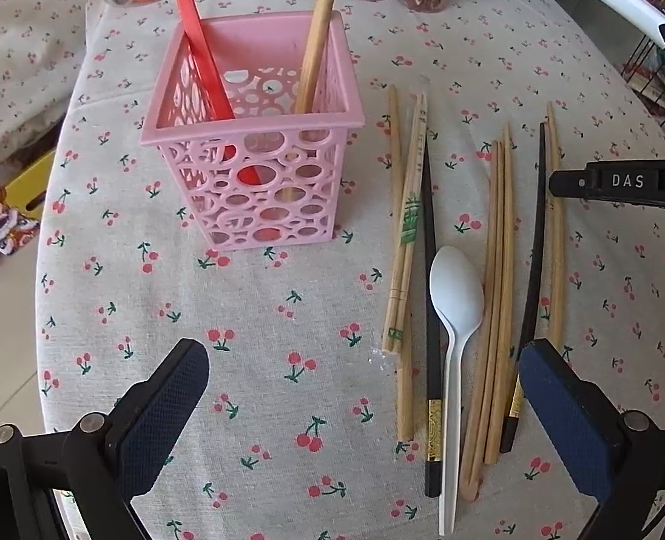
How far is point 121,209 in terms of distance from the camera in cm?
20.5

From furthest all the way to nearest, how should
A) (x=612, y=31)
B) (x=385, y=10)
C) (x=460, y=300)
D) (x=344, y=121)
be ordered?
(x=612, y=31) > (x=385, y=10) > (x=460, y=300) > (x=344, y=121)

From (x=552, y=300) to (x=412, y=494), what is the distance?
5.54 inches

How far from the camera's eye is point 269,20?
13.7 centimetres

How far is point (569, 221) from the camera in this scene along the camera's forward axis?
22.4cm

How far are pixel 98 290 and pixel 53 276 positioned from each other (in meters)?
0.04

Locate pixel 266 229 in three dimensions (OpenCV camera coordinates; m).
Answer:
(-0.034, -0.020, 0.186)

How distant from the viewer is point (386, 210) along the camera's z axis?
0.22 meters

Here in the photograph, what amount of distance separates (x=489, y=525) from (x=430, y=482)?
0.05 metres

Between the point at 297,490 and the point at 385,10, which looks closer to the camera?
the point at 297,490

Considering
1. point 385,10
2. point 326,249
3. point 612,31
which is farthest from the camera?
point 612,31

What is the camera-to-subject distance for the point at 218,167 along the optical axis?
0.13 metres

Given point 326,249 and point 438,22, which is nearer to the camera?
point 326,249

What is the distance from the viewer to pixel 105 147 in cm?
21.7

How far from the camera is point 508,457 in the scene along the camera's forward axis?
167 millimetres

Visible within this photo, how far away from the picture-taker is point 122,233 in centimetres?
19.9

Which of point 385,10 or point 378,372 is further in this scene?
point 385,10

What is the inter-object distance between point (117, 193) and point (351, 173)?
0.15 metres

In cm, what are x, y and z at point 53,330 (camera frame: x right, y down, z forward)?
(-16.6, 4.0, 17.4)

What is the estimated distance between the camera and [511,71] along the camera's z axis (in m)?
0.28

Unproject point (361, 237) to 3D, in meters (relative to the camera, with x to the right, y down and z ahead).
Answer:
(0.016, -0.019, 0.211)

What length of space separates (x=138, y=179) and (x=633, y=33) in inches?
75.72

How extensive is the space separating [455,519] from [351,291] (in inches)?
5.39
